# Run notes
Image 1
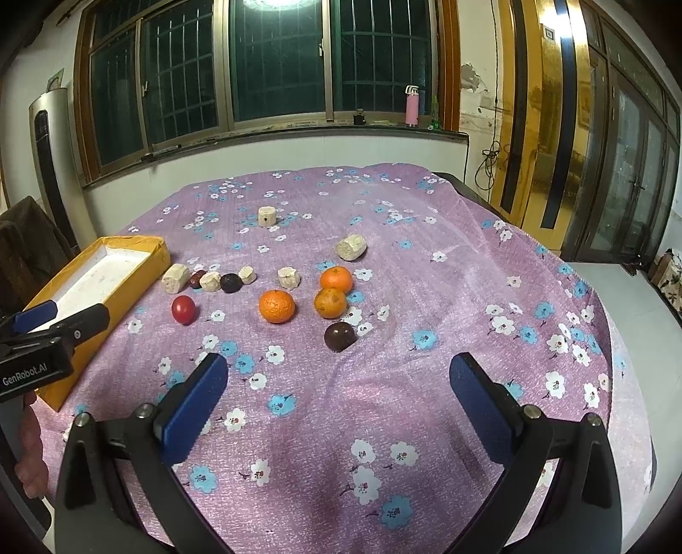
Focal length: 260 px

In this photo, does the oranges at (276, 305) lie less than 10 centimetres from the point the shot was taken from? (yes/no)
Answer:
No
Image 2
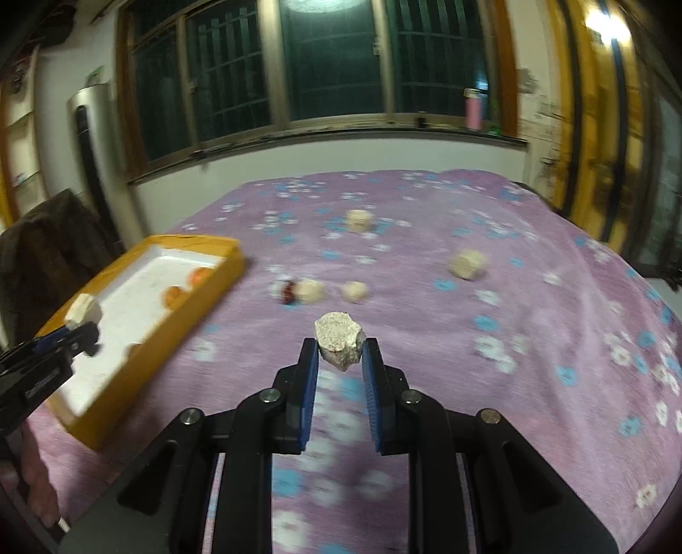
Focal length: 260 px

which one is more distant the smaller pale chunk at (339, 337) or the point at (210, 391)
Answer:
The point at (210, 391) is the farther one.
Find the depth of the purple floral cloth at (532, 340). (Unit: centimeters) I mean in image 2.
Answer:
Estimated at 18.0 centimetres.
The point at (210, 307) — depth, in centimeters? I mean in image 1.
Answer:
Its depth is about 27.0 centimetres.
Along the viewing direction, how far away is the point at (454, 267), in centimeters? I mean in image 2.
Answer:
It's roughly 27.9 centimetres from the lens.
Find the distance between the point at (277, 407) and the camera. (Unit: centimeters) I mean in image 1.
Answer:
The depth is 17.8 centimetres.
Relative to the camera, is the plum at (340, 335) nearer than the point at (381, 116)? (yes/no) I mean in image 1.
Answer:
Yes
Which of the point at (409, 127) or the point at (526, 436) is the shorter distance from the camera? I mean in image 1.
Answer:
It's the point at (526, 436).
